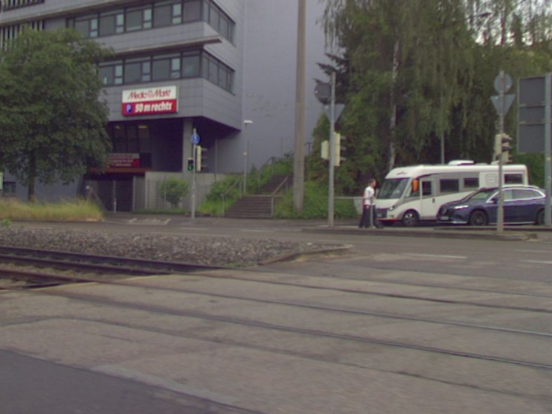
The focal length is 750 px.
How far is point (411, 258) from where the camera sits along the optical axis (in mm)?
16751

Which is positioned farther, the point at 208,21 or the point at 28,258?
the point at 208,21

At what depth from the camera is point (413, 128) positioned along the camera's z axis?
39.1 m

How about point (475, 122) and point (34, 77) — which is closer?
point (34, 77)

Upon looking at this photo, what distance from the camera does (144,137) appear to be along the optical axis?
59.6 m

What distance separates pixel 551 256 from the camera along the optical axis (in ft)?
58.8

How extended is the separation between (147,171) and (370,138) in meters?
21.2

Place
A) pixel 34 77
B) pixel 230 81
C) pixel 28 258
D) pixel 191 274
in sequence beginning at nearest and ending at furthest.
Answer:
1. pixel 191 274
2. pixel 28 258
3. pixel 34 77
4. pixel 230 81

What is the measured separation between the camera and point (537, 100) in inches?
1131

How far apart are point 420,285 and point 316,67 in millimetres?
46063

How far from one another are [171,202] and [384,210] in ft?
52.4

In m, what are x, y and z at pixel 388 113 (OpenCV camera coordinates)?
(5.84, -4.77, 40.01)

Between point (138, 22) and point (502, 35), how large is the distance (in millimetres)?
26276

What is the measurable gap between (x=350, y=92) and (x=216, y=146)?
50.0 ft

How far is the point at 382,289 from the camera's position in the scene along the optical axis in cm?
1131

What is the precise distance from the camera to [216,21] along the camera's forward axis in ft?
190

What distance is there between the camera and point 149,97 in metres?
48.7

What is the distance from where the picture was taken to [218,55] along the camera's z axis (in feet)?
165

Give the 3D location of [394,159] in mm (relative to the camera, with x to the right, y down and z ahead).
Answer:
(6320, -2523, 41393)

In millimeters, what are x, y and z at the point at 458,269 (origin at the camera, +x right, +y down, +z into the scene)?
(3296, 1094, 14233)

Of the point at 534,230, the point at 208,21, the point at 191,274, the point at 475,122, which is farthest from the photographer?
the point at 208,21

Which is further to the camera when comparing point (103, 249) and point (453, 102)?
point (453, 102)

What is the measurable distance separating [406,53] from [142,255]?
86.3 ft
